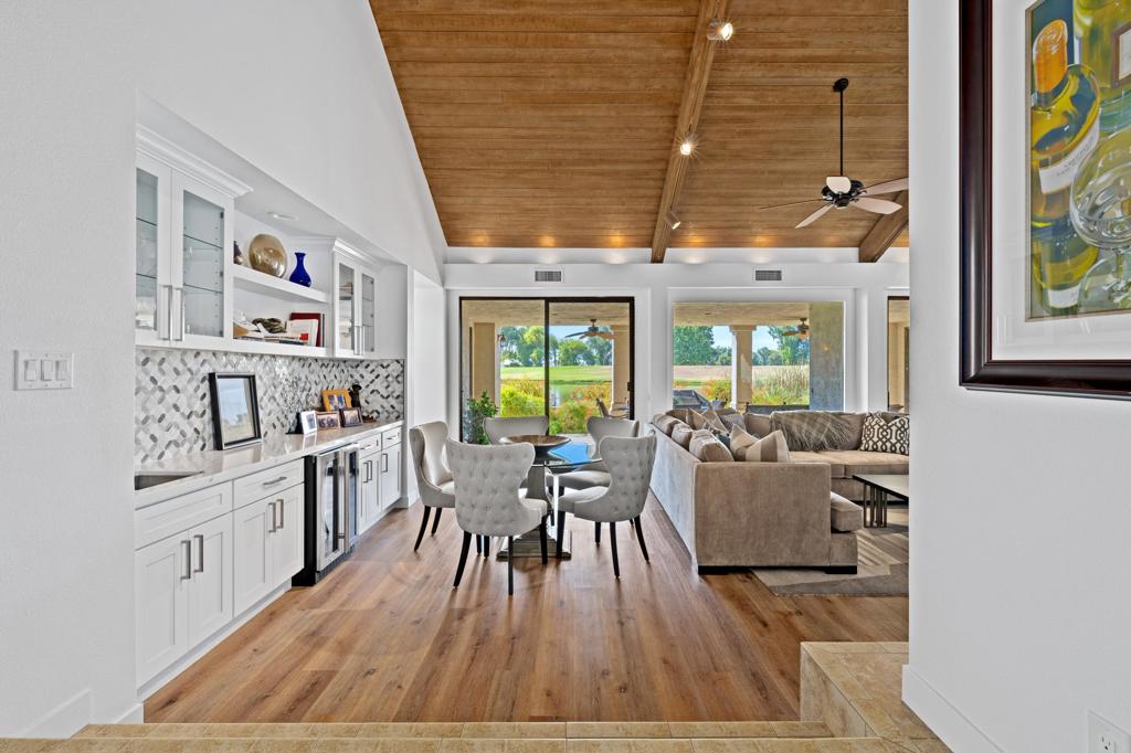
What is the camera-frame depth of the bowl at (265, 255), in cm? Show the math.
Edge pixels: (268, 234), (268, 274)
Actual size parallel to the image plane ~ 30.0 cm
Size in the image = 274 - 234 = 40 px
Focal length ~ 500 px
Distance = focal length * actual size / size in the image = 500 * 30.0 / 40 = 375.0 cm
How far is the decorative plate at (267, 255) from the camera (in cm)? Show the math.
Edge pixels: (268, 234), (268, 274)
Actual size parallel to the image plane ~ 30.0 cm
Size in the image = 274 - 234 = 40 px
Distance = focal length * actual size / size in the image = 500 * 30.0 / 40 = 375.0 cm
